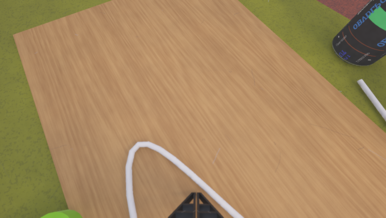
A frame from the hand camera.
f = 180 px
1. What's the z-distance of the point at (79, 182) from the camera in mm? No need to be exact. Answer in JSON.
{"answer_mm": 148}
2. Estimate how far the point at (367, 101) lies from the point at (107, 43) in the physical scene. Measure in mm. No need to be exact. Answer in JSON.
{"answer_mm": 301}
3. Calculate the distance from the point at (79, 182) to the point at (228, 94). Measure in mm. No need to be exact. Answer in JSON.
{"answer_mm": 159}
4. Say the depth of the point at (352, 147). Measure in mm. No need to be exact. Answer in JSON.
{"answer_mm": 167}
5. How far is the point at (107, 43) from me, looking through this camera in mm? No need to be exact. Answer in JSON.
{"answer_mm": 212}
6. Quick one: depth of the point at (228, 94) in mm? No need to be exact. Answer in JSON.
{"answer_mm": 187}
